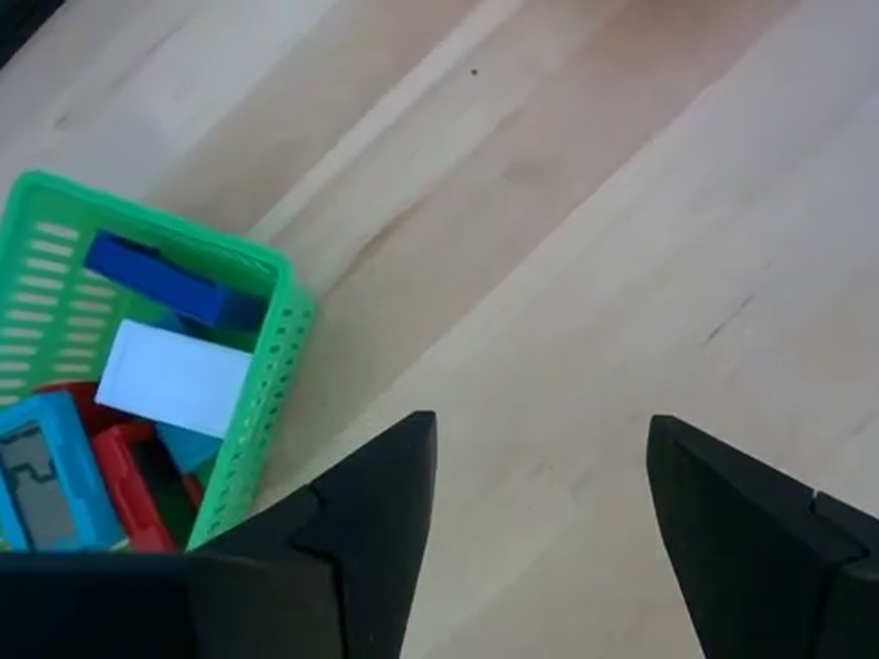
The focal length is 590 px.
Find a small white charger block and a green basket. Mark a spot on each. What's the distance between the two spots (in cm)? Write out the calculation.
Small white charger block: pixel (173, 378), depth ≈ 22.9 cm
Green basket: pixel (50, 310), depth ≈ 23.6 cm
Offset across the image ≈ 6.0 cm
Depth offset = 23.6 − 22.9 = 0.7 cm
Straight-line distance = √(offset across the image² + depth offset²) = √(6.0² + 0.7²) = 6.0 cm
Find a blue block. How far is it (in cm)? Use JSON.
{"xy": [127, 262], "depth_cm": 23.0}
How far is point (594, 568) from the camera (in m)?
0.240
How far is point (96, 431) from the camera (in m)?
0.233
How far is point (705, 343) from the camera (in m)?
0.237
